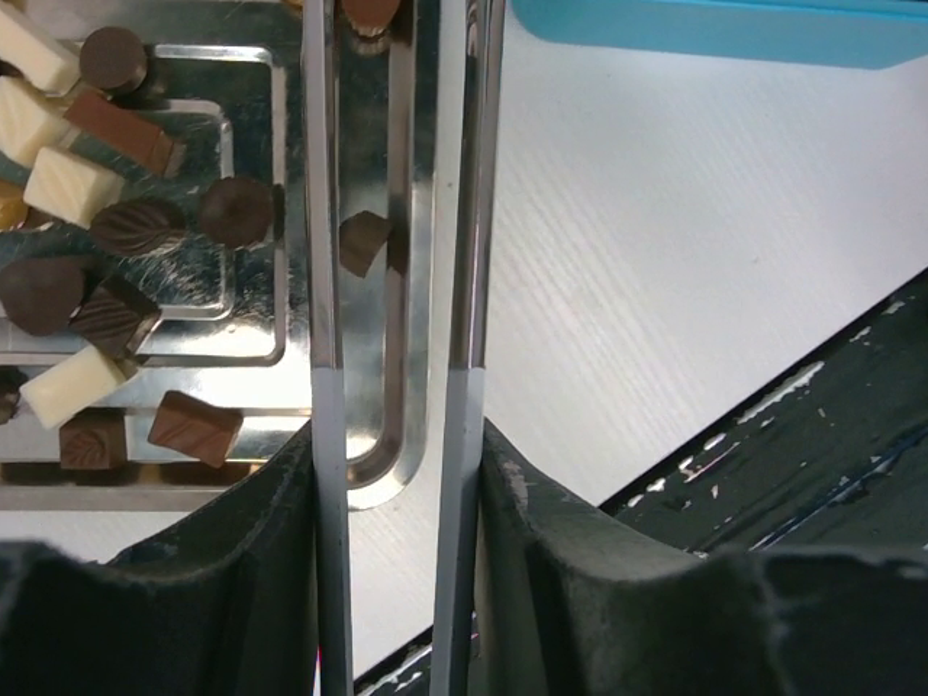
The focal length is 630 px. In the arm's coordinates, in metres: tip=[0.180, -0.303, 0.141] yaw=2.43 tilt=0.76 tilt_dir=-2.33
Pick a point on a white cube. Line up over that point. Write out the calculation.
White cube: pixel (87, 377)
Where the gripper would land: (387, 355)
Offset right in the picture ~ -0.122 m
Offset up in the picture ~ -0.005 m
Picture right, in the arm's axes = (cos(yaw), sin(yaw)) = (cos(2.43), sin(2.43)) = (-0.757, 0.653)
Picture up, in the arm's axes = (-sin(yaw), cos(yaw)) = (-0.653, -0.757)
Move = offset right * picture right + offset up * picture up = -0.122 * (-0.757, 0.653) + (-0.005) * (-0.653, -0.757) = (0.096, -0.076) m
Target = tip + move = (0.180, -0.303) + (0.096, -0.076) = (0.276, -0.379) m
Distance to move = sqrt(0.096**2 + (-0.076)**2) = 0.122 m
Already lined up (within 0.02 m)? 0.122 >= 0.02, so no
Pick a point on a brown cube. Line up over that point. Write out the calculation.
Brown cube: pixel (195, 428)
Where the gripper would land: (387, 355)
Offset right in the picture ~ -0.081 m
Offset up in the picture ~ -0.029 m
Picture right, in the arm's axes = (cos(yaw), sin(yaw)) = (cos(2.43), sin(2.43)) = (-0.757, 0.653)
Picture up, in the arm's axes = (-sin(yaw), cos(yaw)) = (-0.653, -0.757)
Move = offset right * picture right + offset up * picture up = -0.081 * (-0.757, 0.653) + (-0.029) * (-0.653, -0.757) = (0.080, -0.031) m
Target = tip + move = (0.180, -0.303) + (0.080, -0.031) = (0.260, -0.334) m
Distance to move = sqrt(0.080**2 + (-0.031)**2) = 0.086 m
Already lined up (within 0.02 m)? 0.086 >= 0.02, so no
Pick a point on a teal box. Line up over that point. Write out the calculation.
Teal box: pixel (825, 32)
Where the gripper would land: (387, 355)
Offset right in the picture ~ 0.167 m
Offset up in the picture ~ 0.127 m
Picture right, in the arm's axes = (cos(yaw), sin(yaw)) = (cos(2.43), sin(2.43)) = (-0.757, 0.653)
Picture up, in the arm's axes = (-sin(yaw), cos(yaw)) = (-0.653, -0.757)
Move = offset right * picture right + offset up * picture up = 0.167 * (-0.757, 0.653) + 0.127 * (-0.653, -0.757) = (-0.209, 0.013) m
Target = tip + move = (0.180, -0.303) + (-0.209, 0.013) = (-0.029, -0.290) m
Distance to move = sqrt((-0.209)**2 + 0.013**2) = 0.209 m
Already lined up (within 0.02 m)? 0.209 >= 0.02, so no
